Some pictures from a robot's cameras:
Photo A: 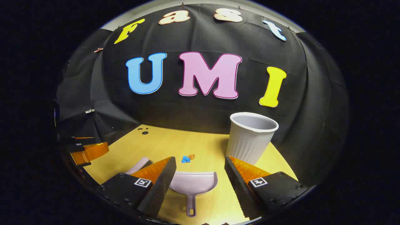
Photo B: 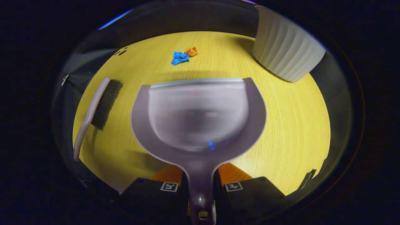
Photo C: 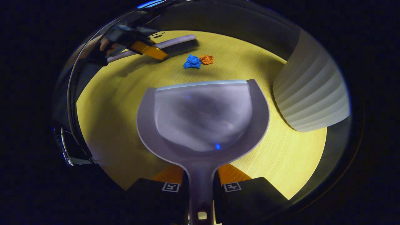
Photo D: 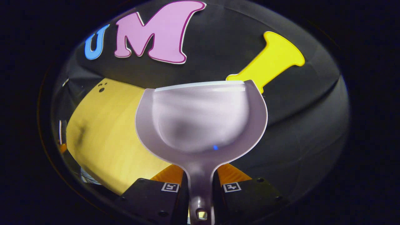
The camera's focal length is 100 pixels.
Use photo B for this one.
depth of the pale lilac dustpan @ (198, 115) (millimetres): 161
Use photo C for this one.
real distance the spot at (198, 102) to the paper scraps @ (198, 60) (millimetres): 133
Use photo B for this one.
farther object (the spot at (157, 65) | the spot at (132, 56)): spot at (132, 56)
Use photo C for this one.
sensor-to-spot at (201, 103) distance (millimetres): 162
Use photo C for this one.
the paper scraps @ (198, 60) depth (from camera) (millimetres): 209
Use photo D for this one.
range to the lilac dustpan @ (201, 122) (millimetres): 165
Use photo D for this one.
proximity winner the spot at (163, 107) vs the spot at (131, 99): spot at (163, 107)
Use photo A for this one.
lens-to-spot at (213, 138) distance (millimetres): 692
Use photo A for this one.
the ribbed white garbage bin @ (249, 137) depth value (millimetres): 325
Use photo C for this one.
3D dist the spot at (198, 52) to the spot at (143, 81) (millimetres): 189
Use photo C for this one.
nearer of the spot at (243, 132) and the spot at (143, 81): spot at (243, 132)
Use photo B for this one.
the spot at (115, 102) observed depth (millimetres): 190
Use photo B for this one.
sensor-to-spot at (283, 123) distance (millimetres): 149
